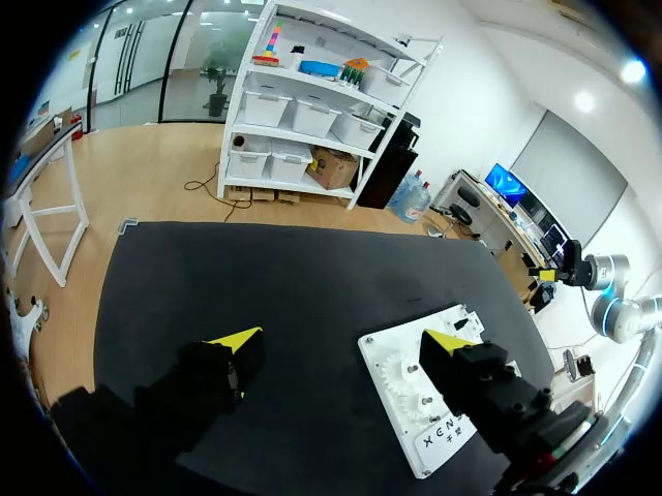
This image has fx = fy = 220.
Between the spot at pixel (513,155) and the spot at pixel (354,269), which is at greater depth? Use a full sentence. Ranking the spot at pixel (513,155) and the spot at pixel (354,269) by depth, the farther comes out as the spot at pixel (513,155).
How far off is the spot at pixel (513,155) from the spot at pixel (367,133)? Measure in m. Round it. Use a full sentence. The segment joining the spot at pixel (367,133) and the spot at pixel (513,155) has a length of 2.7m.
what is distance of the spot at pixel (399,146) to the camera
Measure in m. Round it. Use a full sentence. The z-distance from the camera to the spot at pixel (399,146) is 1.6m.
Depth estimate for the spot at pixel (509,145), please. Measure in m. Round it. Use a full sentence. The spot at pixel (509,145) is at a depth of 2.2m.
